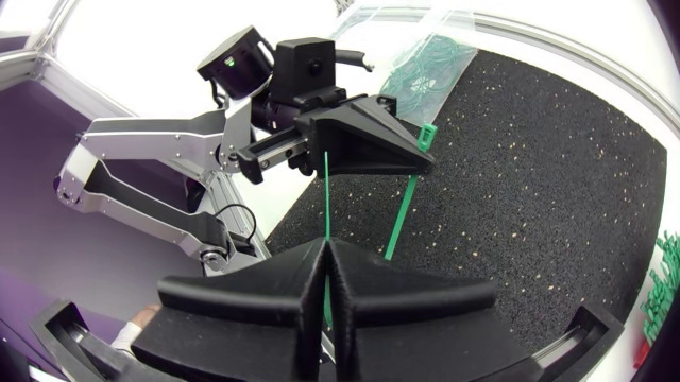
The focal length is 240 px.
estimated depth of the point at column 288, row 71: 174 mm
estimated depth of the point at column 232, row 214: 547 mm
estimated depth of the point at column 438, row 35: 285 mm
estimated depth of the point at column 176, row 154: 248 mm
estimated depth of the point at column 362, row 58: 257 mm
